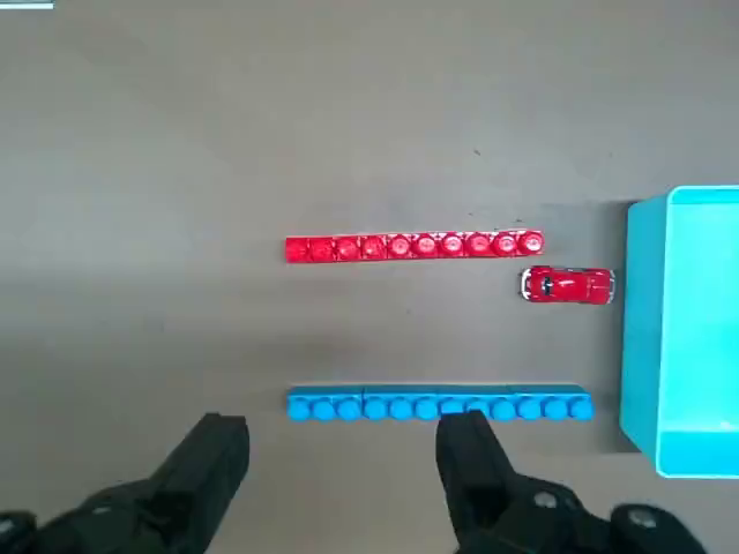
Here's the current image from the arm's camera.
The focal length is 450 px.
Seen from the camera, the spot at pixel (441,354) lies at a depth of 58.6 cm.
The spot at pixel (103,470) lies at roughly 62.0 cm from the camera.
As far as I can tell, the spot at pixel (698,449) is 53.7 cm from the camera.
